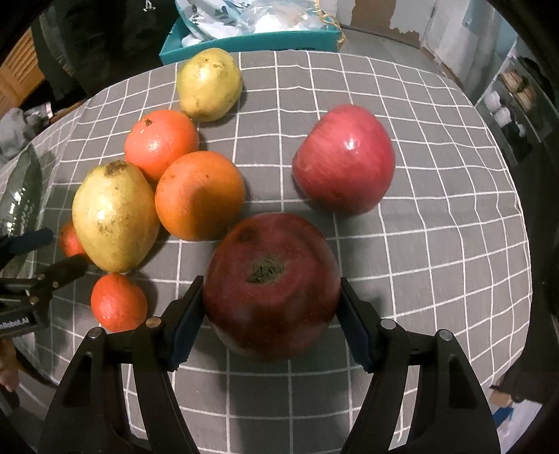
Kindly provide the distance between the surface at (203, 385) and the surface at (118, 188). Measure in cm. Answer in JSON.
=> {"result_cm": 14.1}
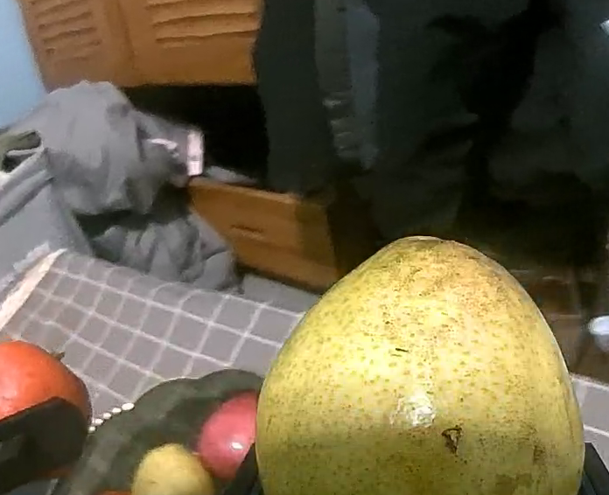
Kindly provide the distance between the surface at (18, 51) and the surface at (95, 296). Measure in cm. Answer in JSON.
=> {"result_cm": 85.9}
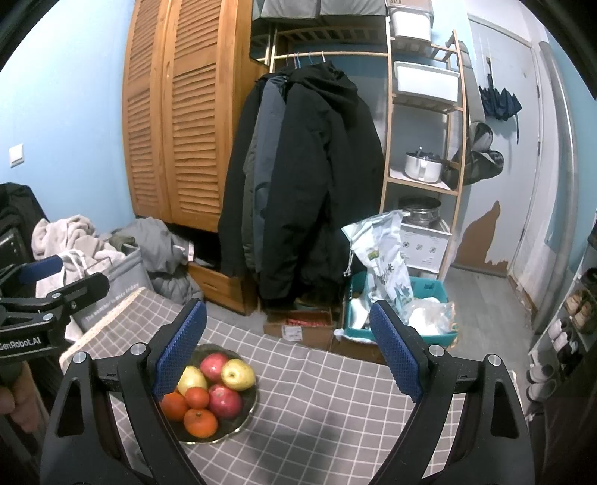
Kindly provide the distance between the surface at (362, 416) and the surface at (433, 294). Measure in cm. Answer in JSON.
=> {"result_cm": 56.5}
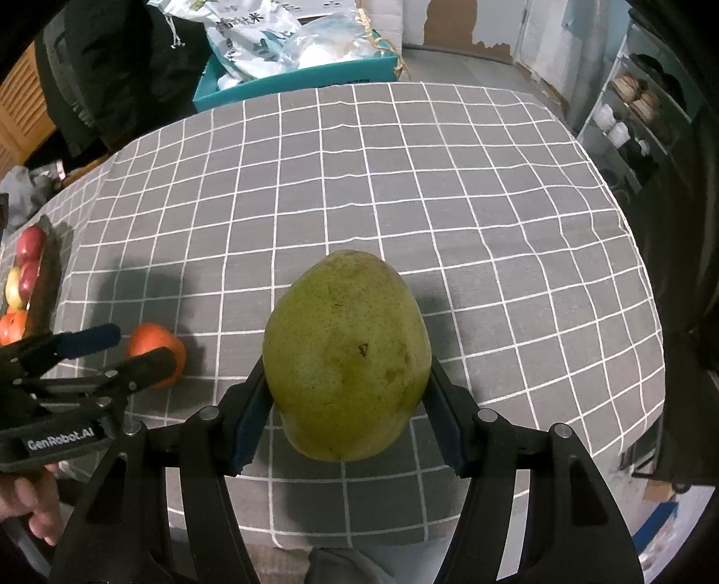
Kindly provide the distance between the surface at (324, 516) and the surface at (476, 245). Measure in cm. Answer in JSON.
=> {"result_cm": 20.5}
